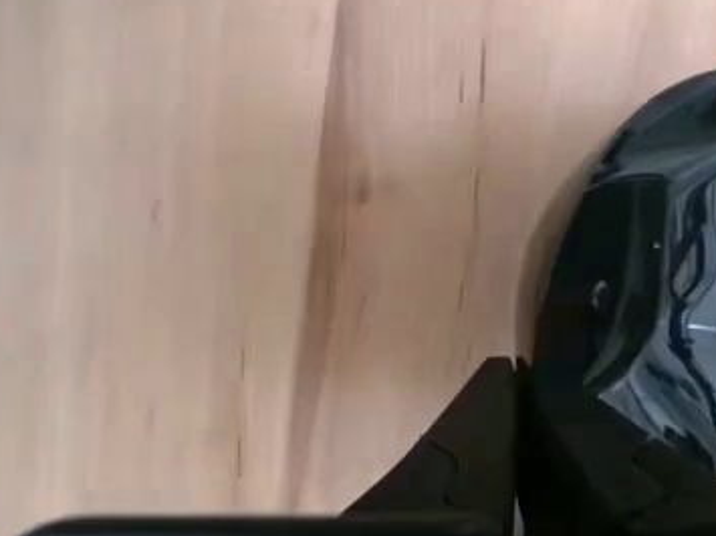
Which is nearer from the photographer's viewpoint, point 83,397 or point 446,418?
point 446,418

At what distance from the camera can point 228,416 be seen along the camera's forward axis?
138 mm

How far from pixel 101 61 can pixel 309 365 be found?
0.07m

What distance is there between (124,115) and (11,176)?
0.02 meters

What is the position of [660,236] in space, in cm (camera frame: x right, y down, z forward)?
(5.7, -0.6, 11.6)

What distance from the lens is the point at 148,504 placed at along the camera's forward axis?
0.454 ft

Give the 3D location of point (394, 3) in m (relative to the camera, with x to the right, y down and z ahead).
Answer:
(0.008, -0.053, 0.131)

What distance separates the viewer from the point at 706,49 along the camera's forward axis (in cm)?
14.2

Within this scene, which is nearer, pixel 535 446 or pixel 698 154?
pixel 535 446

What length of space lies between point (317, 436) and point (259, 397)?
0.049 feet

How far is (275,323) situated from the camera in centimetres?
13.7

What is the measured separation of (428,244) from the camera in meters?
0.14

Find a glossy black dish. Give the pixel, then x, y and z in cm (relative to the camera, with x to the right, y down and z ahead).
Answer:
(680,273), at (6.2, 0.1, 11.7)

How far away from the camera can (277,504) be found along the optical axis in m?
0.14

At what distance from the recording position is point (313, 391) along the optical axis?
0.14 meters

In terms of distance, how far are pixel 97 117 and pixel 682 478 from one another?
114 millimetres

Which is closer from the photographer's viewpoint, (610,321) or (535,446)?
(535,446)

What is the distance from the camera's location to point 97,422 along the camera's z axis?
0.14m
